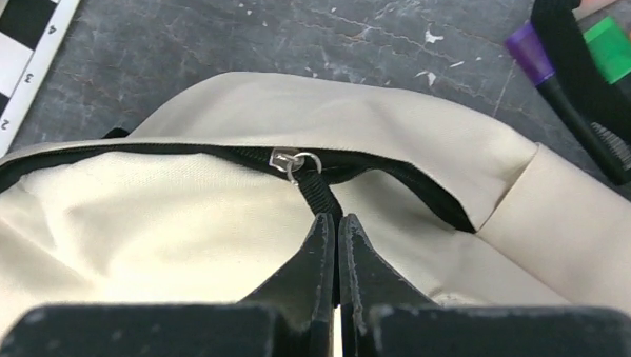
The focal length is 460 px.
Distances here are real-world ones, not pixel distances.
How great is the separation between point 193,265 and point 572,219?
0.589 feet

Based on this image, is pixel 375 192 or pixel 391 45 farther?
pixel 391 45

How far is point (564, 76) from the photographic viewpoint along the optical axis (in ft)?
0.793

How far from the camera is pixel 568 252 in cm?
21.4

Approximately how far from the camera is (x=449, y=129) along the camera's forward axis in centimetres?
22.1

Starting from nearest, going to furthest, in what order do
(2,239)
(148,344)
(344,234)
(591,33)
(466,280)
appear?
(148,344) < (344,234) < (466,280) < (2,239) < (591,33)

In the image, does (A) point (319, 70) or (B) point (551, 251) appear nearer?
(B) point (551, 251)

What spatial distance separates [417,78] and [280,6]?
9.9cm

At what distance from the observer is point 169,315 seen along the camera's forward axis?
0.035 metres

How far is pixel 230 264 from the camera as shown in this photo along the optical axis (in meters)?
0.197

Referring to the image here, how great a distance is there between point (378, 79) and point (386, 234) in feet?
0.403

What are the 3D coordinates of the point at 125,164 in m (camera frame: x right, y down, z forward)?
(-0.076, -0.006, 0.187)

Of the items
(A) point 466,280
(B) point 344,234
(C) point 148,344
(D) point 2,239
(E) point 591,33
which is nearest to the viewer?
(C) point 148,344

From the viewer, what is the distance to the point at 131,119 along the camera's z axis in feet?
1.025

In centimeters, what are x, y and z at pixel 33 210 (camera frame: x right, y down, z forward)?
(-12.2, 1.4, 20.4)

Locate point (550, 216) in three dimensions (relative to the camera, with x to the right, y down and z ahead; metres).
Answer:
(0.115, 0.019, 0.216)

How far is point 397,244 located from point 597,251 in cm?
10.6

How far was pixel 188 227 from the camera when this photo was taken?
0.195m

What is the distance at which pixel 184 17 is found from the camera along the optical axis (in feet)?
0.999

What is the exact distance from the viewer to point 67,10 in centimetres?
32.0

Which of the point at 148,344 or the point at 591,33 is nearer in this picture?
the point at 148,344

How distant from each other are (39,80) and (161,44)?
0.092m

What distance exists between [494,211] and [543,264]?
0.035 meters
